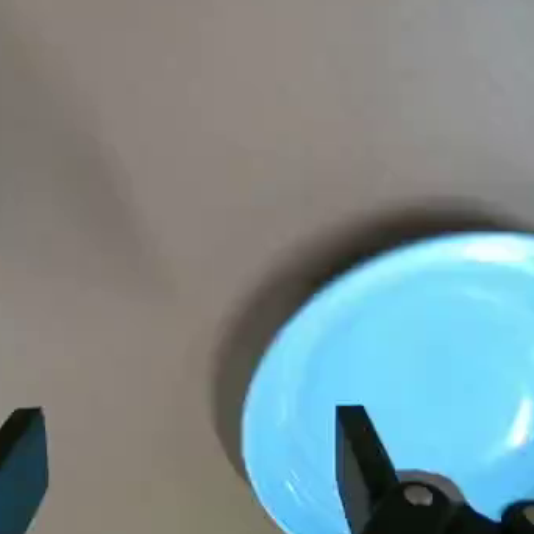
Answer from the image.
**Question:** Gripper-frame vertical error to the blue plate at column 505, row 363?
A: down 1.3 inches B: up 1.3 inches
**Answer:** A

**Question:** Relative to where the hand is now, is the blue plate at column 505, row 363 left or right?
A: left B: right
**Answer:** B

